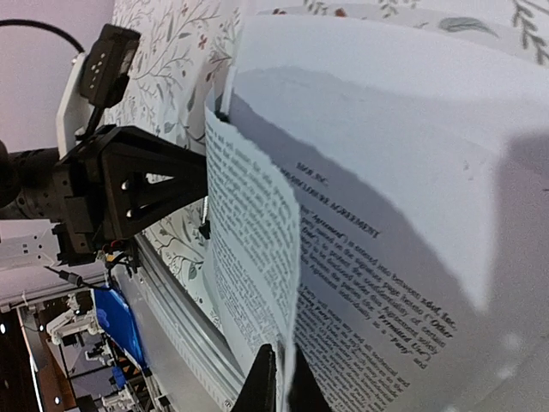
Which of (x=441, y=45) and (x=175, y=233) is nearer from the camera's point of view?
(x=441, y=45)

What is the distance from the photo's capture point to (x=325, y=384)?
0.524 feet

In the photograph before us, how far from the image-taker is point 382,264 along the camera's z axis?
0.128 metres

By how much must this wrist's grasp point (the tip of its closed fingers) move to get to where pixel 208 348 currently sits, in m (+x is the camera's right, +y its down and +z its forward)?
(-0.080, 0.116, 0.219)

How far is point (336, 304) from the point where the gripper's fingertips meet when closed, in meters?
0.067

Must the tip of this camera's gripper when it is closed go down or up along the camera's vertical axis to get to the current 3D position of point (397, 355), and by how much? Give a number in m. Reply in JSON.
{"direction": "down", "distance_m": 0.021}

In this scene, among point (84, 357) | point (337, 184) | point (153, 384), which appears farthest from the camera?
point (84, 357)

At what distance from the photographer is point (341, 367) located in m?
0.150

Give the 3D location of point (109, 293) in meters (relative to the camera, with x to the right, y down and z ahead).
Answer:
(-0.494, 0.262, 0.747)

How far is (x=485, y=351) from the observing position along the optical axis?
9.2 cm

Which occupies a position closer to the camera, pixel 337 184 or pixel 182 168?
pixel 337 184

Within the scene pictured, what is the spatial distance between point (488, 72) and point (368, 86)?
0.054m

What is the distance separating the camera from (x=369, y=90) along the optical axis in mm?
121

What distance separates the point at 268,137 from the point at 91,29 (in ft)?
2.069

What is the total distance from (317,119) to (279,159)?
3.6cm

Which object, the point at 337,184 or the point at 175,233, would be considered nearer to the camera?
the point at 337,184

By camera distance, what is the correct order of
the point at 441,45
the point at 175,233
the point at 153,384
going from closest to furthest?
1. the point at 441,45
2. the point at 175,233
3. the point at 153,384

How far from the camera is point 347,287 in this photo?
0.145 m

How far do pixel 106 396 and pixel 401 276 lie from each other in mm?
3590

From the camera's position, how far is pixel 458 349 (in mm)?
101

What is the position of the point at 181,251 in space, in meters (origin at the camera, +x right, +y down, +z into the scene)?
(-0.106, 0.053, 0.313)

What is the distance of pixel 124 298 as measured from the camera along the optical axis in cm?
71.6

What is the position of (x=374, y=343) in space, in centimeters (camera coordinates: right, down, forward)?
(5.0, 7.1, 13.3)

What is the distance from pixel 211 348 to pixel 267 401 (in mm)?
282

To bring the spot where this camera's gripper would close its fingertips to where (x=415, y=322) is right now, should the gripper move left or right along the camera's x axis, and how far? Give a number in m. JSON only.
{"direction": "right", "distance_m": 0.062}

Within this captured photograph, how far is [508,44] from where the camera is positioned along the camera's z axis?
7.2 centimetres

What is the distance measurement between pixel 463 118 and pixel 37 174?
0.250 metres
